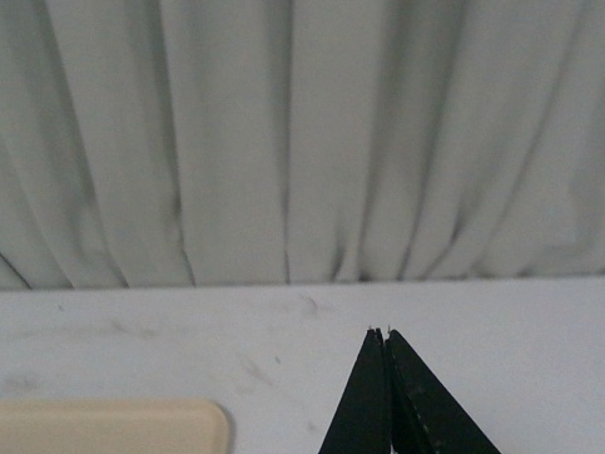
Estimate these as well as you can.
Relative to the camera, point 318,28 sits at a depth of 348 mm.
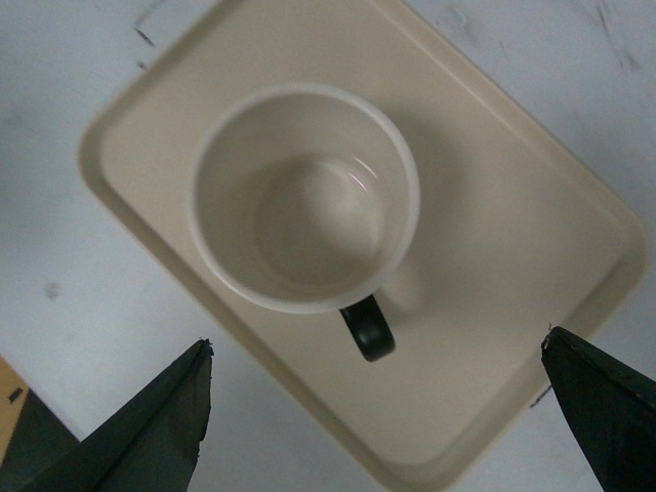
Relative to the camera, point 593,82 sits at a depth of 251 mm.
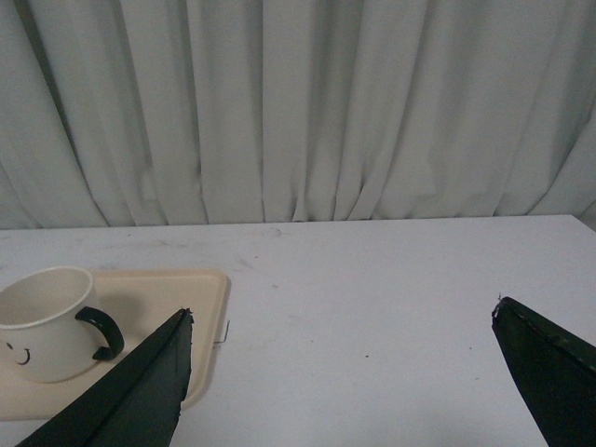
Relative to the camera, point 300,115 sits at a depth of 524 mm.
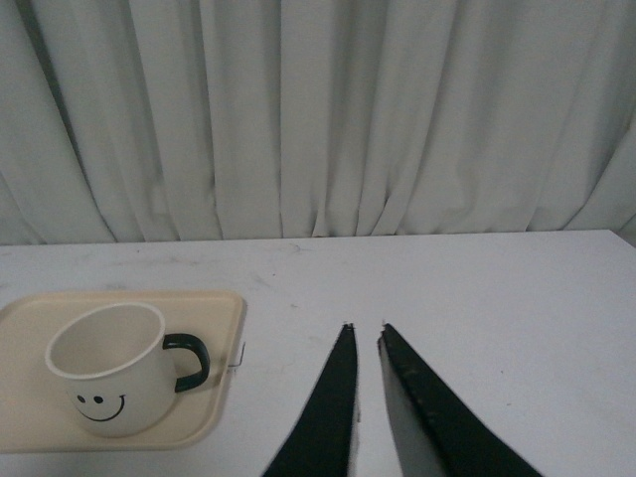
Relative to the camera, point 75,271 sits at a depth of 592 mm.
